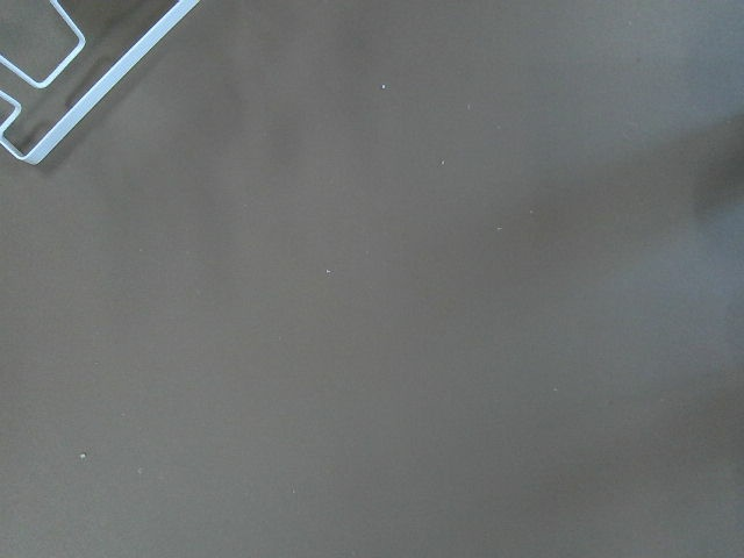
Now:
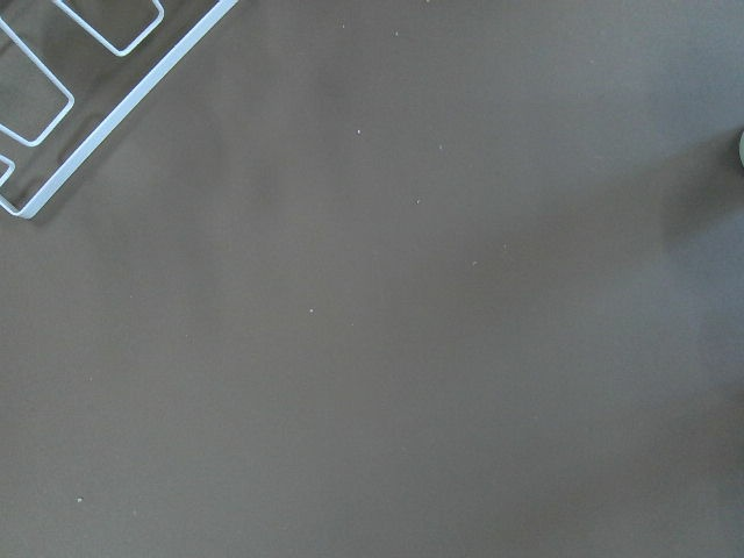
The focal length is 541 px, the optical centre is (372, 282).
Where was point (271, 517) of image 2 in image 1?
[279, 482]
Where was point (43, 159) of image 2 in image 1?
[51, 102]
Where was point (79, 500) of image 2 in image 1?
[82, 456]
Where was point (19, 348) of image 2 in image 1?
[22, 298]
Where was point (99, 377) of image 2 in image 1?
[105, 331]
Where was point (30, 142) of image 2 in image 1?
[38, 83]
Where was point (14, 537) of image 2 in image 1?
[14, 493]
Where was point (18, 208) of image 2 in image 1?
[23, 153]
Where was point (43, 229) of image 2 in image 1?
[50, 176]
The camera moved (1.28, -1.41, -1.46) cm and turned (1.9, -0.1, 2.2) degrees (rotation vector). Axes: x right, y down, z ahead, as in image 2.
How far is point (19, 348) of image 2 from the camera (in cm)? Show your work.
Match in image 1: (22, 298)
Lens distortion: small
With the camera's turn undone = (22, 298) rotated by (-1.9, 0.1, -2.2) degrees = (24, 329)
Shift in y = 329 - 348 = -19 px
Pixels from centre = 329 - 282 = 47 px
Depth = (focal length × move down - pixels from centre × move ahead) / shift = (541 × (-1.41) - 47 × (-1.46)) / (-19) = (-762.81 - (-68.62)) / (-19) = -694.19 / (-19) = 36.5 cm
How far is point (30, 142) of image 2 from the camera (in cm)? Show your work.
Match in image 1: (38, 83)
Lens distortion: small
With the camera's turn undone = (38, 83) rotated by (-1.9, 0.1, -2.2) degrees = (36, 116)
Shift in y = 116 - 142 = -26 px
Pixels from centre = 116 - 282 = -166 px
Depth = (focal length × move down - pixels from centre × move ahead) / shift = (541 × (-1.41) - (-166) × (-1.46)) / (-26) = (-762.81 - 242.36) / (-26) = -1005.17 / (-26) = 38.7 cm
